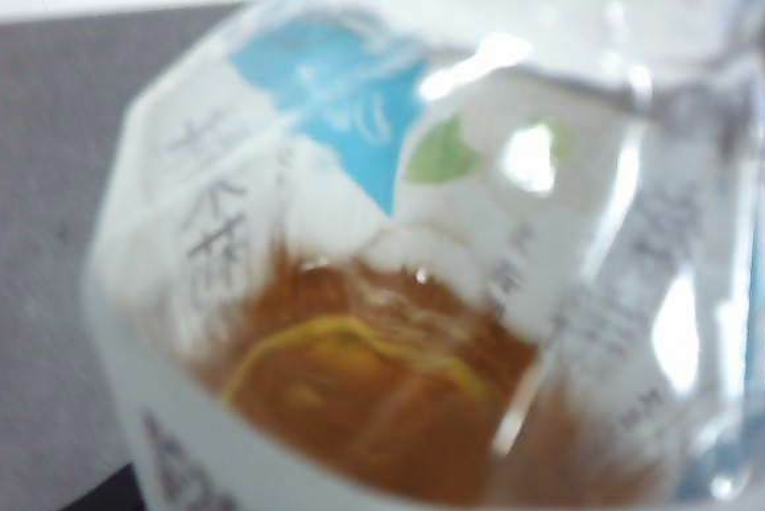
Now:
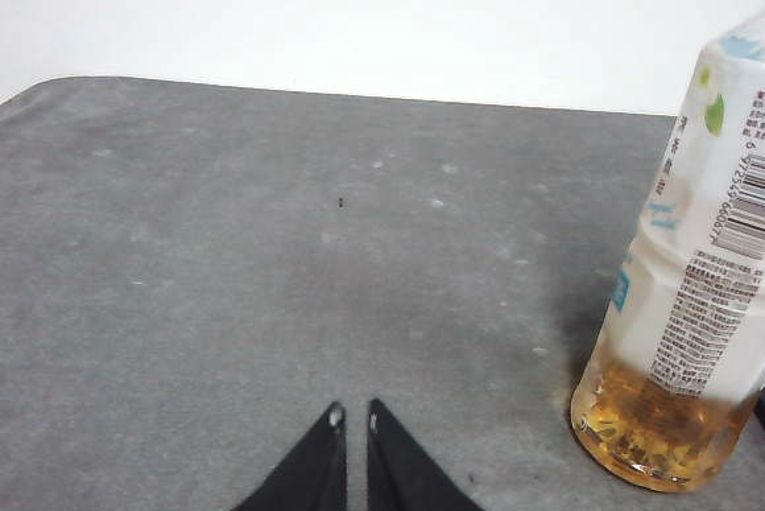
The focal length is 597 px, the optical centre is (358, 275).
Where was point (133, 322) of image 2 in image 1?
out of view
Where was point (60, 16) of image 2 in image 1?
out of view
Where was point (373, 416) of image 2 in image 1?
on the gripper
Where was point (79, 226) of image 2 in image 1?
out of view
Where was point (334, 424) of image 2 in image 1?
on the gripper
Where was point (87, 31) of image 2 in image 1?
out of view
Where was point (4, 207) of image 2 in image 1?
out of view
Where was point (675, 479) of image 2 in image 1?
out of view
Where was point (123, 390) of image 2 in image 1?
out of view
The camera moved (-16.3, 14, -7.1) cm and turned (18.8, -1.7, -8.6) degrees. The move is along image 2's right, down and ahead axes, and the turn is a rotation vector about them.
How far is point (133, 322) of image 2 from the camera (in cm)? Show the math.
In image 1: out of view, so can't triangulate
Depth ~ 33.3 cm
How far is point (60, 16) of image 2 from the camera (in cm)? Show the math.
In image 1: out of view, so can't triangulate
Depth ~ 65.9 cm
